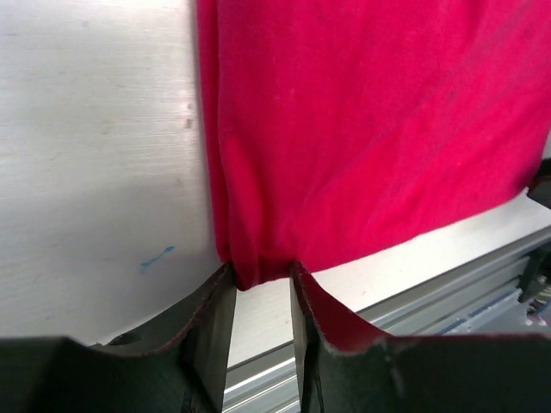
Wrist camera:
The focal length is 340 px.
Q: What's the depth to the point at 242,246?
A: 140 millimeters
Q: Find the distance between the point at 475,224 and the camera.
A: 254 millimeters
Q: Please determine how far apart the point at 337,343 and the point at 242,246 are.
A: 81 millimeters
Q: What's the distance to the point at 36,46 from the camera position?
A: 85 millimeters
